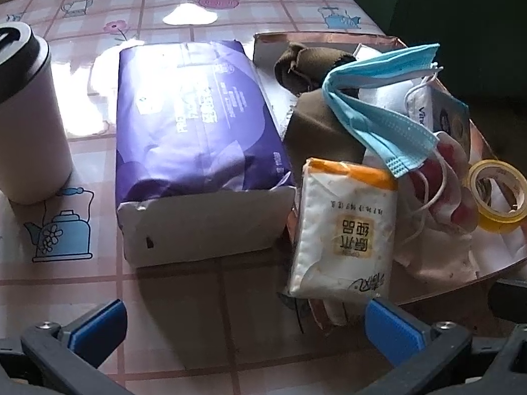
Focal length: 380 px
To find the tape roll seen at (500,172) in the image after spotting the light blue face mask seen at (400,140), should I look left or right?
Right
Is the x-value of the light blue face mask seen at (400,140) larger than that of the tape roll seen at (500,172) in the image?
No
